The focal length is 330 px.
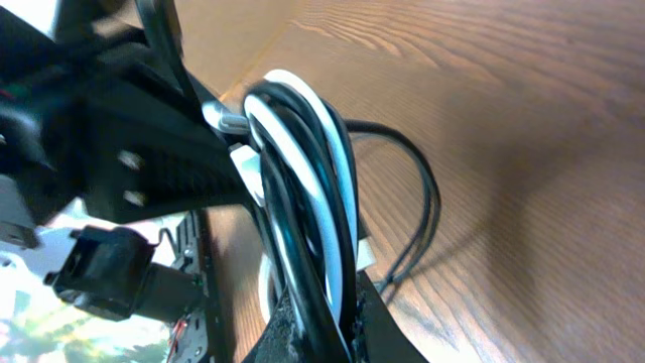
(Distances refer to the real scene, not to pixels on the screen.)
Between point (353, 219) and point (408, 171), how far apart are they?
24.0 cm

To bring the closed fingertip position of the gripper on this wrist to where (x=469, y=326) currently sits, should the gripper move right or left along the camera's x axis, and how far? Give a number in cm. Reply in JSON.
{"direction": "right", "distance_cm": 9.7}

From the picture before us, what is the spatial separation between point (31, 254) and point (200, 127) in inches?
11.57

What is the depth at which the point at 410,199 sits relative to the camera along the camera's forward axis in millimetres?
293

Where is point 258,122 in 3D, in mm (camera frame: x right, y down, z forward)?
(-18, -17, 98)

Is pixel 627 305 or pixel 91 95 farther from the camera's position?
pixel 627 305

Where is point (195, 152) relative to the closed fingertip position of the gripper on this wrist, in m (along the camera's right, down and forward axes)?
(-0.049, -0.046, 0.035)

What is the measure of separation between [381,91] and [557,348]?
309 mm

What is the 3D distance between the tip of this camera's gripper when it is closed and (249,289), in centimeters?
31.9

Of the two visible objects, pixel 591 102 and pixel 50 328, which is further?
pixel 50 328

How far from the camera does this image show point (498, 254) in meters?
0.220

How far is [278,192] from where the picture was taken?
8.3cm

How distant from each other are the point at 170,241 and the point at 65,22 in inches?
18.27

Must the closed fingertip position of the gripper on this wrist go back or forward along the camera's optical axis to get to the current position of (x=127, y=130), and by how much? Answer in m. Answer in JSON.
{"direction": "forward", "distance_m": 0.021}

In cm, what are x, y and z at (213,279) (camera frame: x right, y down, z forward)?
(-14.3, 13.5, 43.9)

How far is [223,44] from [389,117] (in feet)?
1.995

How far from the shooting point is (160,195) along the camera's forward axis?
139 mm

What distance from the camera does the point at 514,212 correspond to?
226mm

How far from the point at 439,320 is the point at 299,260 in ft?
0.635

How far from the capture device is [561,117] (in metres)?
0.236

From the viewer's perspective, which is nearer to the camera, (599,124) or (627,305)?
(627,305)

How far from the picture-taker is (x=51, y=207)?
0.407 feet

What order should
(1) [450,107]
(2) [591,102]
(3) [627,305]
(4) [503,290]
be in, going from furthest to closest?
(1) [450,107] → (2) [591,102] → (4) [503,290] → (3) [627,305]

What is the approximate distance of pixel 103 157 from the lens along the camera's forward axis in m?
0.121

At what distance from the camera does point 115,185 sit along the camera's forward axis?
0.130m

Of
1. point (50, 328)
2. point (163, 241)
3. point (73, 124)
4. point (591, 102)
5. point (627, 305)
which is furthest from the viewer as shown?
point (50, 328)

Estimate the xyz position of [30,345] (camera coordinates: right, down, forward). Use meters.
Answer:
(-0.905, 0.520, 1.018)
